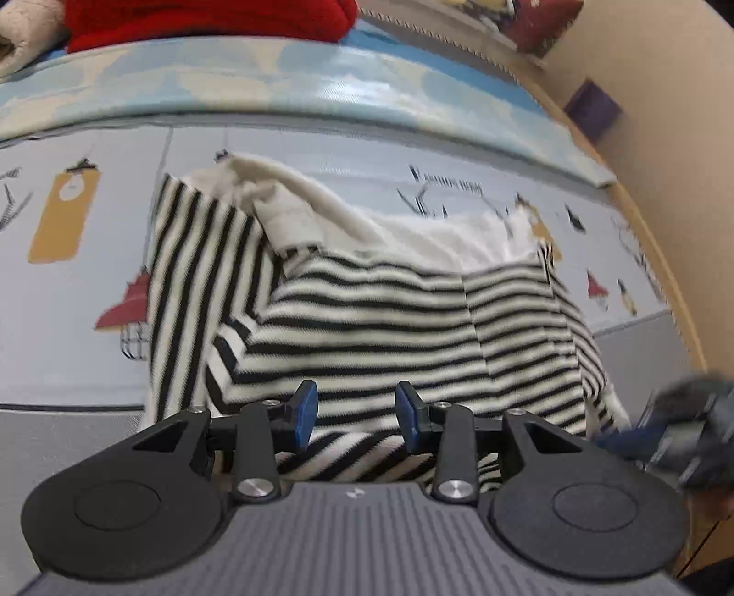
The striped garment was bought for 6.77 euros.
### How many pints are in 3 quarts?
There are 6 pints in 3 quarts.

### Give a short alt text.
Robot gripper above a striped garment

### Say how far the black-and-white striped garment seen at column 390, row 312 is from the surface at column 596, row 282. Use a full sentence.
The direct distance between the black-and-white striped garment seen at column 390, row 312 and the surface at column 596, row 282 works out to 41.7 centimetres.

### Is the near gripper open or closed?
Open

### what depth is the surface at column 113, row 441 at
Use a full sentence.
The scene depth at the surface at column 113, row 441 is 16.3 centimetres.

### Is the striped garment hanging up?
No, it is lying on a flat surface.

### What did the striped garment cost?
6.77 euros

